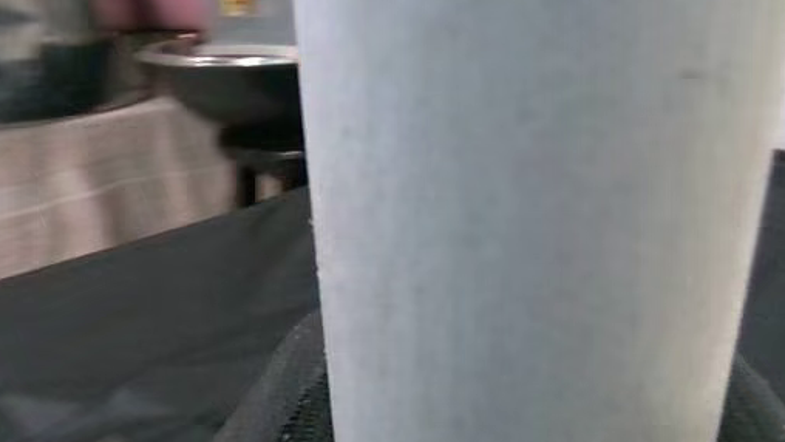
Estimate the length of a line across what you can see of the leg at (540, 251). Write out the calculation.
Actual size ≈ 4.0 cm
Edges: (317, 251), (753, 251)
Apparent size = 753 - 317 = 436 px
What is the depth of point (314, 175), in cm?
5.7
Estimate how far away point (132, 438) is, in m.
0.257
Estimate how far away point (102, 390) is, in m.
0.284
